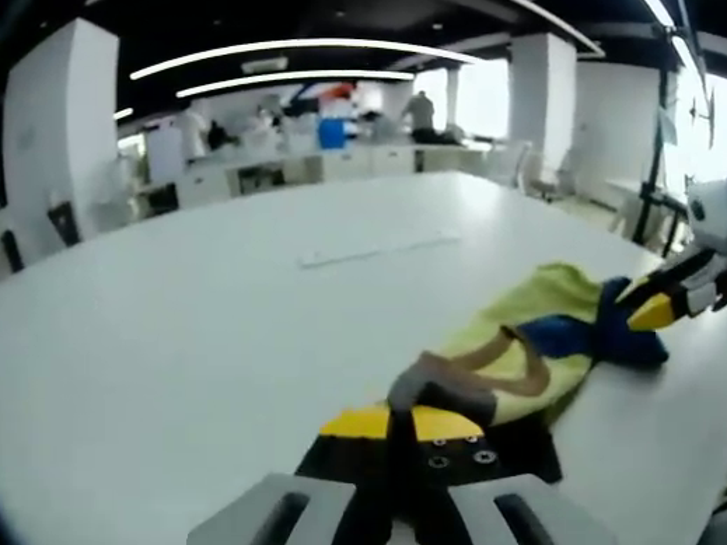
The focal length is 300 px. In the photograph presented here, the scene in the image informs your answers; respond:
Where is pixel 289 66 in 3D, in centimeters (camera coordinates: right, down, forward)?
(-169.2, -430.5, 503.7)

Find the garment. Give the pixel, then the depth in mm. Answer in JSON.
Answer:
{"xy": [527, 350], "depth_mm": 233}

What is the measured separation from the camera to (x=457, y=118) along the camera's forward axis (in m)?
5.251

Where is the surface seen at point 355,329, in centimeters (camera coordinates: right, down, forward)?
(-1.0, 6.2, 31.9)

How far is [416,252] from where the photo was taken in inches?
18.93

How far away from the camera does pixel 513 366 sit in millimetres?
221

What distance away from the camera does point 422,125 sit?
4371mm

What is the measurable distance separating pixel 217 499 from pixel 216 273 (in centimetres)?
37.0

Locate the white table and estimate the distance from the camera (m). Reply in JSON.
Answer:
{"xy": [191, 329], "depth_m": 0.326}

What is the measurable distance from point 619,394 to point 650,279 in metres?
0.121

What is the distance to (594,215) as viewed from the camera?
3.057m

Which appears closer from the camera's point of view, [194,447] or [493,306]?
[194,447]

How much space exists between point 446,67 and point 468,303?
260.26 inches

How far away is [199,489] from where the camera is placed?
0.501ft

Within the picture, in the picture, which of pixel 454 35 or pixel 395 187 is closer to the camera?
pixel 395 187

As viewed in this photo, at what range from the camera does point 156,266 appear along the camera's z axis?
0.498 meters

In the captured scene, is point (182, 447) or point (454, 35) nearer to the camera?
point (182, 447)

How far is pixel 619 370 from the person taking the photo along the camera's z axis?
0.212m

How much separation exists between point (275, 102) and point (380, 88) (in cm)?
235.7
